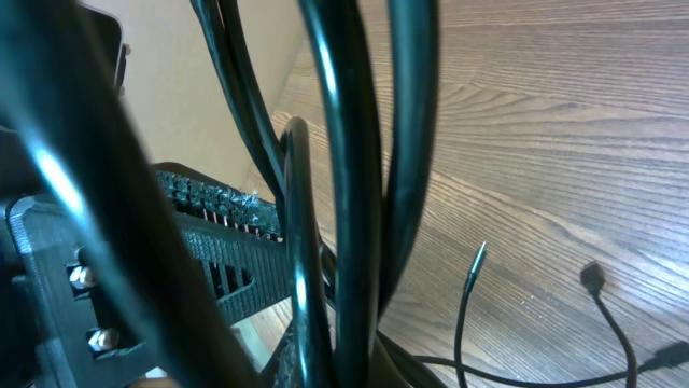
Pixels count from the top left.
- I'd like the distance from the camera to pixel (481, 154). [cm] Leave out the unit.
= 43.7
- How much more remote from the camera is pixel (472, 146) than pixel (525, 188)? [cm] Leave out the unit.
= 6.1
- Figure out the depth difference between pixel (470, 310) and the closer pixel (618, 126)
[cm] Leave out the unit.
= 6.0
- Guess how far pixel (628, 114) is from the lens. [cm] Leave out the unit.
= 33.5
